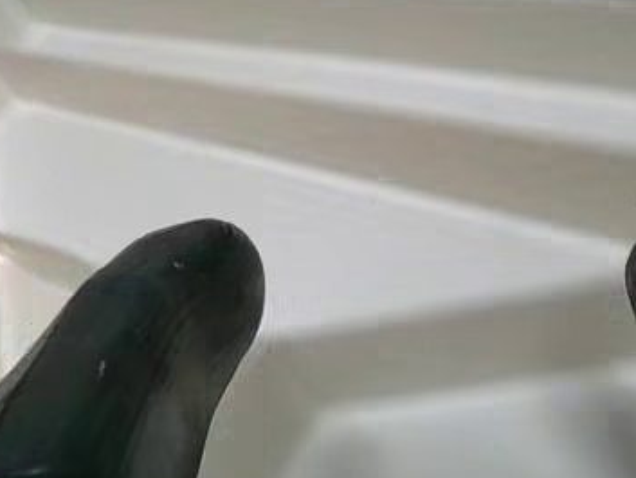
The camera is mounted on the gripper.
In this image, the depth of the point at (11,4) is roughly 0.327 meters.
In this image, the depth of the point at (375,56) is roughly 0.215 meters.
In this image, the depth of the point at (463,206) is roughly 0.184 meters.
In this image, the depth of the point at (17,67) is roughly 0.315 meters.
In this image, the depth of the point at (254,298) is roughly 0.101 meters.
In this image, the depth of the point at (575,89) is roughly 0.179 meters.
